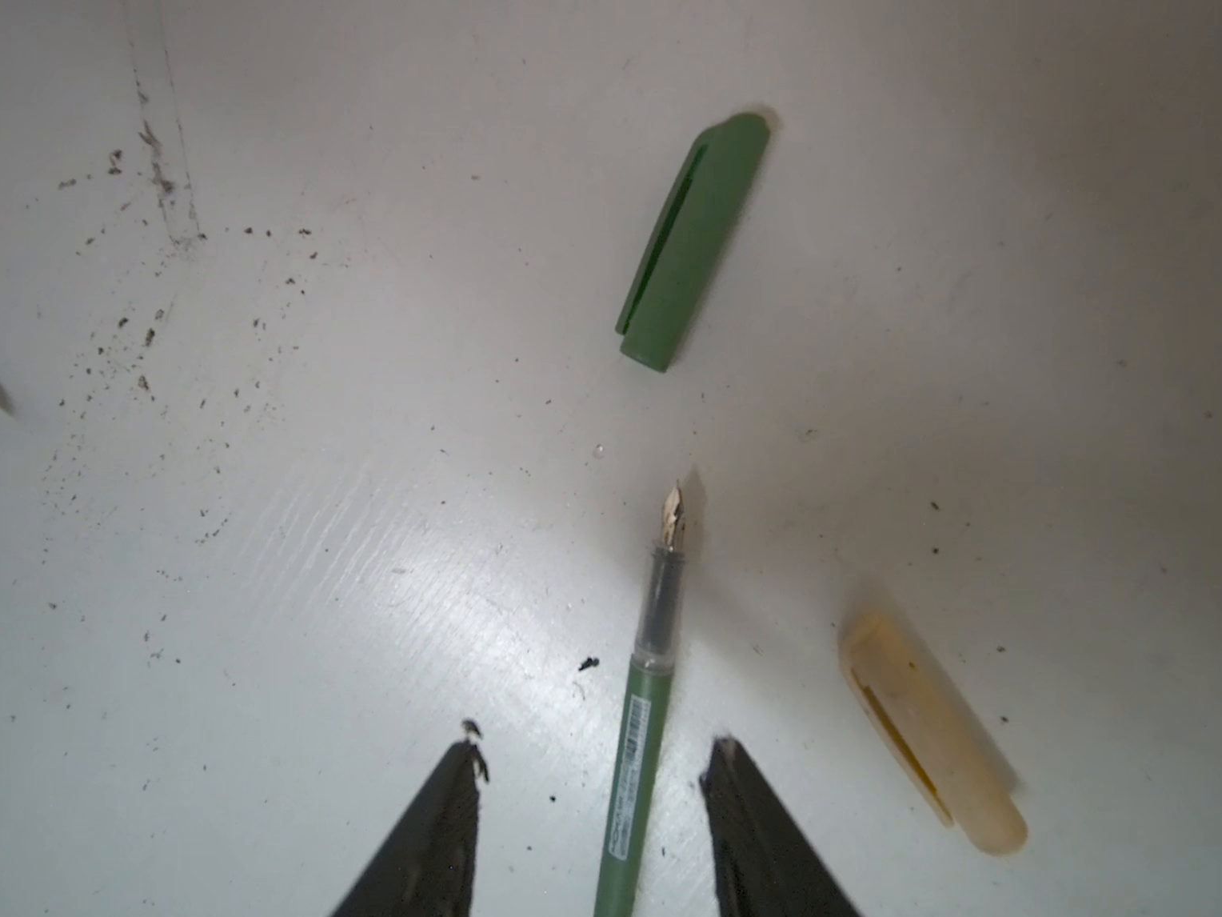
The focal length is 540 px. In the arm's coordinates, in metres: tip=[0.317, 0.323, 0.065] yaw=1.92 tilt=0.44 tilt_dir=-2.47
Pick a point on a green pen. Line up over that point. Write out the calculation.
Green pen: pixel (646, 702)
Going straight down, the gripper lands at: (616, 649)
Gap right in the image ≈ 0.009 m
Gap up in the image ≈ -0.008 m
Image right, in the arm's axes = (cos(yaw), sin(yaw)) = (cos(1.92), sin(1.92)) = (-0.342, 0.940)
Image up, in the arm's axes = (-sin(yaw), cos(yaw)) = (-0.940, -0.342)
Move = gap right · image right + gap up · image up = 0.009 · (-0.342, 0.940) + (-0.008) · (-0.940, -0.342) = (0.004, 0.011) m
New position = tip + move = (0.317, 0.323) + (0.004, 0.011) = (0.321, 0.334) m
Distance to move = √(0.004² + 0.011²) = 0.012 m
Already lined up (within 0.02 m)? 0.012 < 0.02, so yes
